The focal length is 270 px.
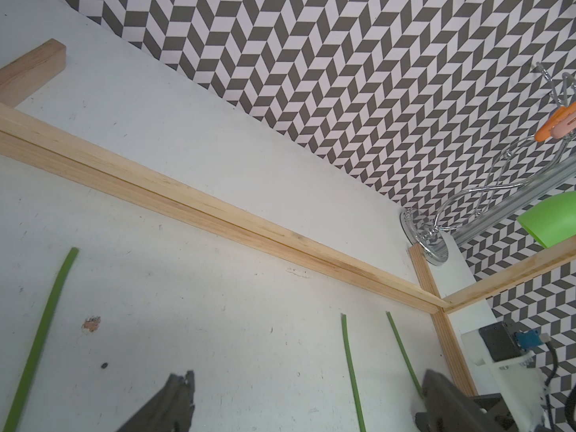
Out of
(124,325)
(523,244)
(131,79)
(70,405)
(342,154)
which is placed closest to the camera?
(70,405)

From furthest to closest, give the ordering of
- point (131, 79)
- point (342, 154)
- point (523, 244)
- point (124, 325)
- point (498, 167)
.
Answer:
point (523, 244) → point (498, 167) → point (342, 154) → point (131, 79) → point (124, 325)

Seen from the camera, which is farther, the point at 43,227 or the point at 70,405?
the point at 43,227

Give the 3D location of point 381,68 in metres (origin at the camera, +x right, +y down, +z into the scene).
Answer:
(0.162, -0.235, 0.463)

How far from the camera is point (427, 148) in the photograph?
1.909ft

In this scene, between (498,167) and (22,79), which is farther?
(498,167)

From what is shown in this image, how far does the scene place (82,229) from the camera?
223 millimetres

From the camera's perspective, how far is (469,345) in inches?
10.47

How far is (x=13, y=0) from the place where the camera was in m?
0.32

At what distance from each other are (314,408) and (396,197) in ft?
1.78

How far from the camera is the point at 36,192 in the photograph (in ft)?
0.71

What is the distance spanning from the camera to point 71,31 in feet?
1.15

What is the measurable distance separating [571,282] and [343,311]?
605 millimetres

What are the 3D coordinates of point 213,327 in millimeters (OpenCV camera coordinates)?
(-66, 95, 236)

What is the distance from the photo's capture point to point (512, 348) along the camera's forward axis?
237 mm

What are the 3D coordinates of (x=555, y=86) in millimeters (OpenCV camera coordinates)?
(504, -229, 501)

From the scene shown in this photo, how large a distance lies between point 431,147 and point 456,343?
0.38 metres

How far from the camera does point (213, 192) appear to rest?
335 millimetres

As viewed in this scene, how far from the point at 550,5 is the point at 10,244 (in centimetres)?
71.0

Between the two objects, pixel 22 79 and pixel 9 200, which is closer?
pixel 9 200

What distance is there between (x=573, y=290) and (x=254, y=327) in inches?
28.88

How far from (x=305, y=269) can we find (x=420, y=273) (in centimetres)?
29.3

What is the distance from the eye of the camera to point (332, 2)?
395 mm
